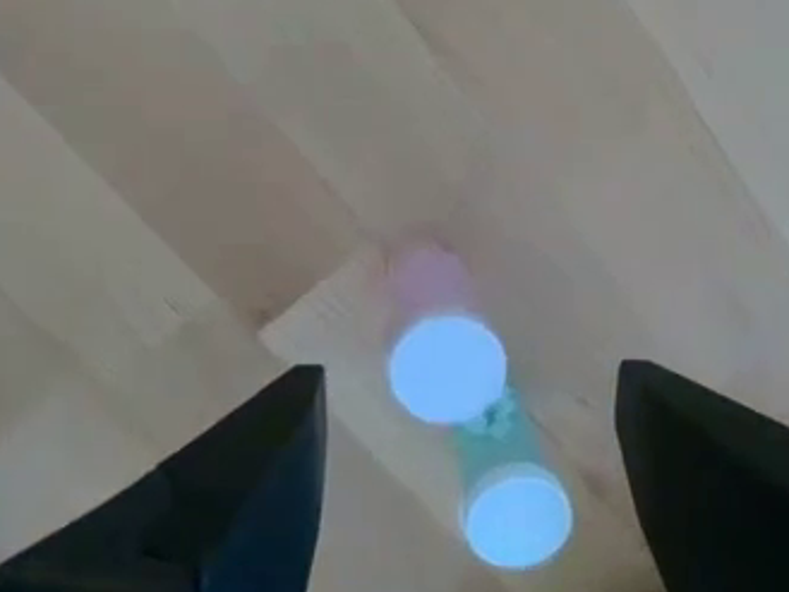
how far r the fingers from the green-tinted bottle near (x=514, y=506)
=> Looks like 8.7 centimeters.
